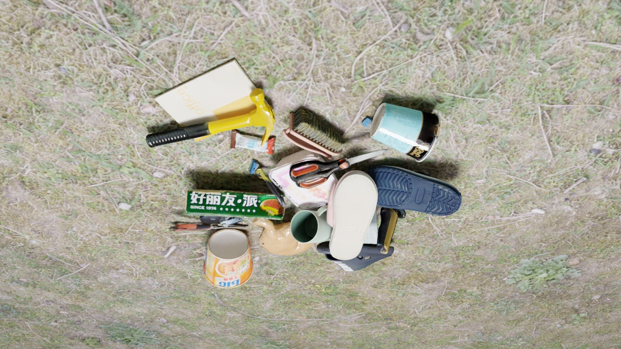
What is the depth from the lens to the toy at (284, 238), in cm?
122.1
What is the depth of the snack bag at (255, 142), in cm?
102.5
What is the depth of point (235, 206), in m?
1.09
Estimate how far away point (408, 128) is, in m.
0.89
